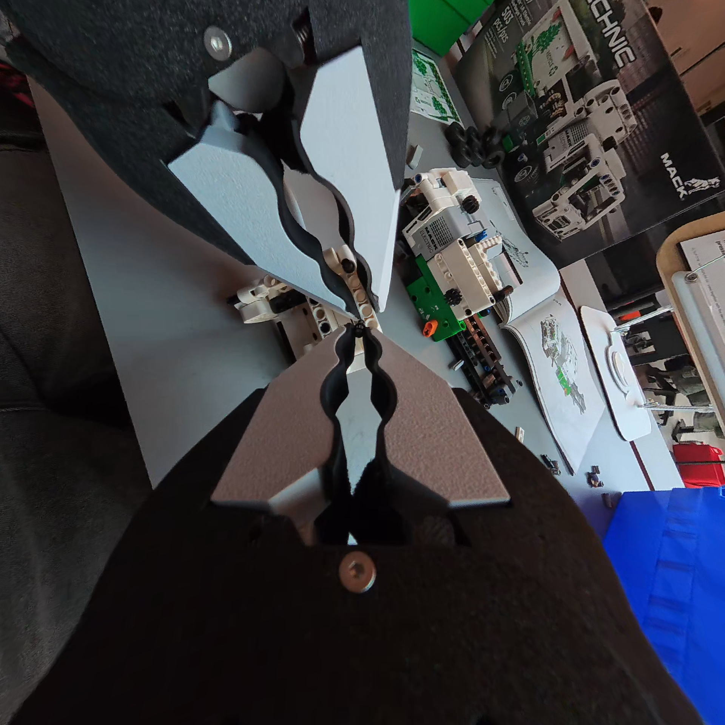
- the spot at (342, 315) camera distance: 0.17 metres.
- depth of the spot at (691, 318): 0.38 metres.
- camera range to the spot at (27, 519): 0.21 metres.
- the spot at (415, 125) camera distance: 0.37 metres.
- camera-to-spot at (412, 704) distance: 0.04 metres.
- real distance the spot at (683, 491) to the spot at (27, 519): 0.63 metres.
